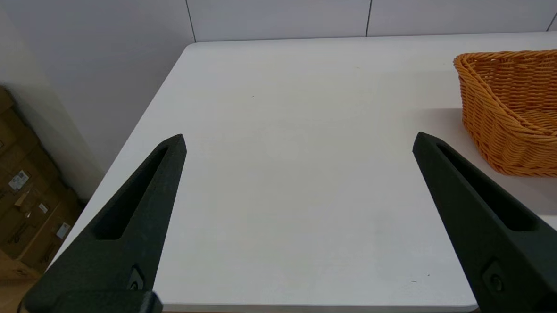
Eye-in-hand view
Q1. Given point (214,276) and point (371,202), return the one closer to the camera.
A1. When point (214,276) and point (371,202) are compared by distance to the camera, the closer is point (214,276).

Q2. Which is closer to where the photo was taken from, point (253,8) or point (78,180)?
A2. Checking point (253,8) against point (78,180), the one with less depth is point (253,8).

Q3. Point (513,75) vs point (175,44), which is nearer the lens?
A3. In the depth comparison of point (513,75) and point (175,44), the closer one is point (513,75).

